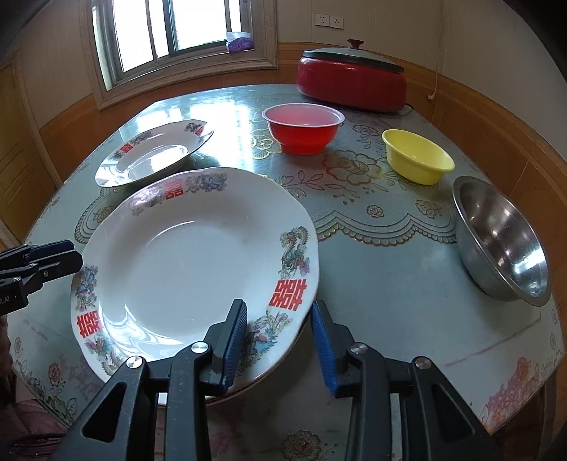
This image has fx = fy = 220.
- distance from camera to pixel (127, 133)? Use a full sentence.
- The camera is separated from pixel (127, 133) by 18.1 inches.
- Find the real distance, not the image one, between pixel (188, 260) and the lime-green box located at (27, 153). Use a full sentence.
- I don't see a lime-green box.
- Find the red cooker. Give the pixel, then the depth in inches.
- (350, 81), 16.9 inches
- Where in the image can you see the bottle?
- I'd need a view that shows the bottle, and this one doesn't.
